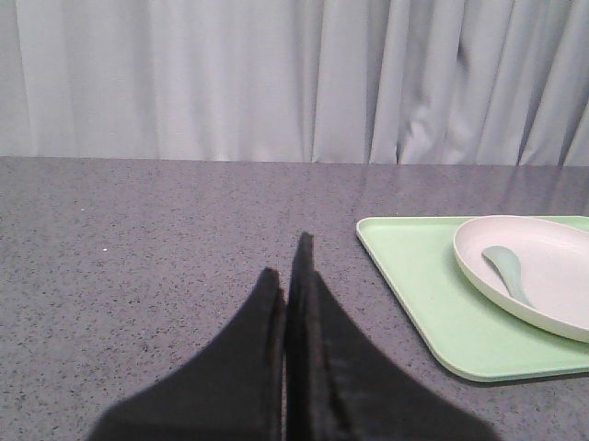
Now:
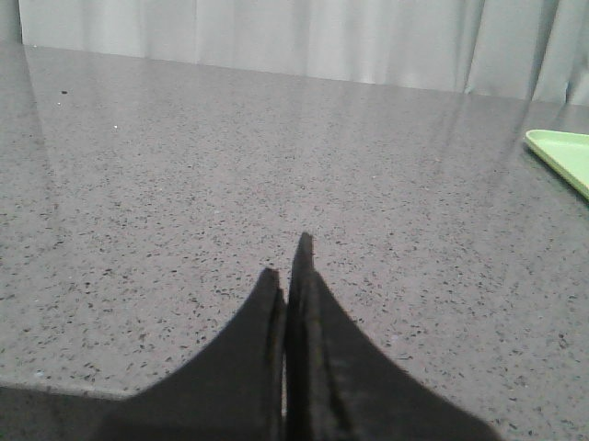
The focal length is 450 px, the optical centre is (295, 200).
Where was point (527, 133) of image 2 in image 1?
[358, 224]
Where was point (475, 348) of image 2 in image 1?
out of view
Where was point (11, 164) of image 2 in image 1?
out of view
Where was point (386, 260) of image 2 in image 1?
hidden
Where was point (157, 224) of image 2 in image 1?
out of view
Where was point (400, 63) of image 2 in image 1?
[250, 139]
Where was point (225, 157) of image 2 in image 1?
[60, 315]
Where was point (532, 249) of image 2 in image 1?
hidden
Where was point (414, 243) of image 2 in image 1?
hidden
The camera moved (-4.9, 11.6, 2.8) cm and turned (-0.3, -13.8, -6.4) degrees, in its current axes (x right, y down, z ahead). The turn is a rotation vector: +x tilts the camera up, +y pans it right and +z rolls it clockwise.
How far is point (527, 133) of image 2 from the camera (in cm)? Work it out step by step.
Match in image 1: (358, 224)
Lens distortion: small
Corrected for the turn = (358, 224) rotated by (0.3, 13.8, 6.4) degrees = (471, 237)
Parallax in y = 237 - 133 = 104 px
Pixels from centre = 237 - 200 = 37 px
Depth = (focal length * move down - pixels from centre * move ahead) / parallax = (450 * 11.6 - 37 * 2.8) / 104 = (5220 - 103.6) / 104 = 5116.4 / 104 = 49.2 cm
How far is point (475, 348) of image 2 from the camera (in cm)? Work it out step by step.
Match in image 1: out of view, so can't triangulate
Depth ~ 21.4 cm
